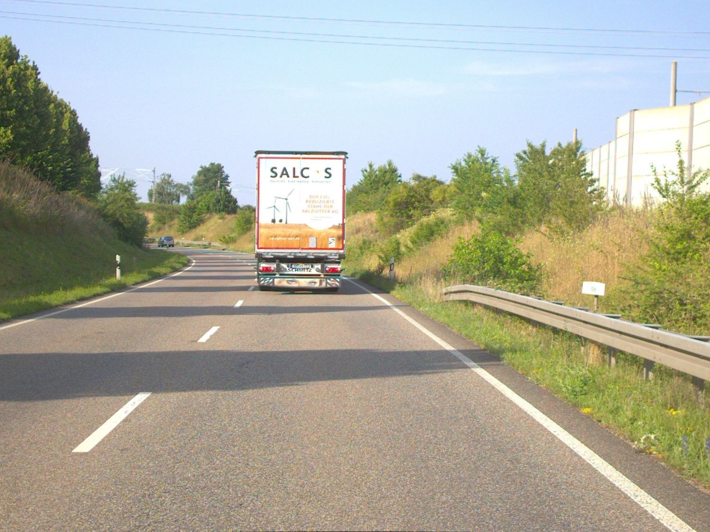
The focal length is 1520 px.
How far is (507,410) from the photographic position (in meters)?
13.6

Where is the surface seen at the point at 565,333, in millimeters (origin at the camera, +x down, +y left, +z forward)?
(945, -2983, 21614)

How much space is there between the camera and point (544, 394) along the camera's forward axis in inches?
591

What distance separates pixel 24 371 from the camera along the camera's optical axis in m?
17.1

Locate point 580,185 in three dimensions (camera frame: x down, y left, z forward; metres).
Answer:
(-2.44, -6.88, 46.57)

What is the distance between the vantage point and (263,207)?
41.9m

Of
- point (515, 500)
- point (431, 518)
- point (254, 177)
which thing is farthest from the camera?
point (254, 177)

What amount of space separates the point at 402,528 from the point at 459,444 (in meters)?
3.35

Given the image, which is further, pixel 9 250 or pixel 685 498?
pixel 9 250

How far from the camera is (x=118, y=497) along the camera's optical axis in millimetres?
8777

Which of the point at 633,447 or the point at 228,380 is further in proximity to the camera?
the point at 228,380

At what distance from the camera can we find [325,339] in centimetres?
2285

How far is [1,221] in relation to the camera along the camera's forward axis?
53762 mm

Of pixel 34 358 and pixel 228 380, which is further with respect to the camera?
pixel 34 358

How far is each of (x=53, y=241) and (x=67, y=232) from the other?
664 cm

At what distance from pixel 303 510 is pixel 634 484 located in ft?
7.61

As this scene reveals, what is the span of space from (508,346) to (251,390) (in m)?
6.12

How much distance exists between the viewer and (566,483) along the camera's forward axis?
9.63m

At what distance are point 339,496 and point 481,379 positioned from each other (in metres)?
7.69

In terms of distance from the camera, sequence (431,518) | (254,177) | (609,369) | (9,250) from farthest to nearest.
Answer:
(9,250) > (254,177) > (609,369) > (431,518)

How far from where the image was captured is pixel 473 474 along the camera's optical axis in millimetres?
10057

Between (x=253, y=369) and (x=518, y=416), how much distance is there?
5.18m

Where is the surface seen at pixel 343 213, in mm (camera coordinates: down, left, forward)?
(-1446, 329, 42180)
